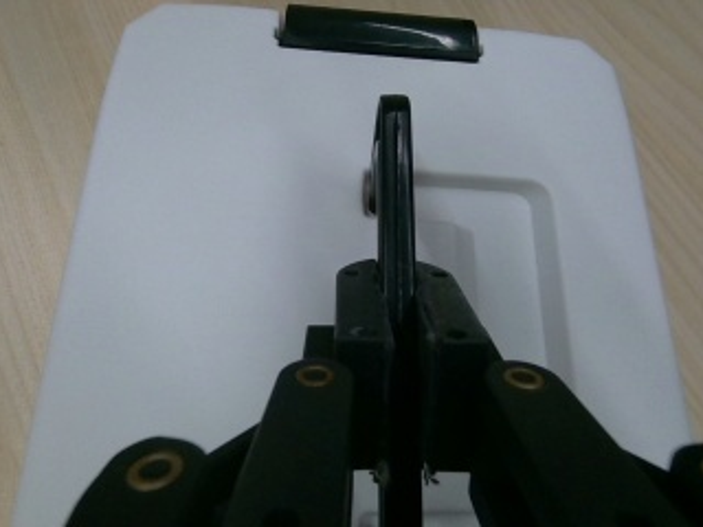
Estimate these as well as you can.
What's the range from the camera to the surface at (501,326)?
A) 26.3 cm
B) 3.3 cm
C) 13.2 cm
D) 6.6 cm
C

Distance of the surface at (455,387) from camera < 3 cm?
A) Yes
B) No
B

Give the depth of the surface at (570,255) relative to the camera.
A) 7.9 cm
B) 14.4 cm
B

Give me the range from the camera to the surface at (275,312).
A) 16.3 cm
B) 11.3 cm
B

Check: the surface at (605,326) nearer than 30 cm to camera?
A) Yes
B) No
A

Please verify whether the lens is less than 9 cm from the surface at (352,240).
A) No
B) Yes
A

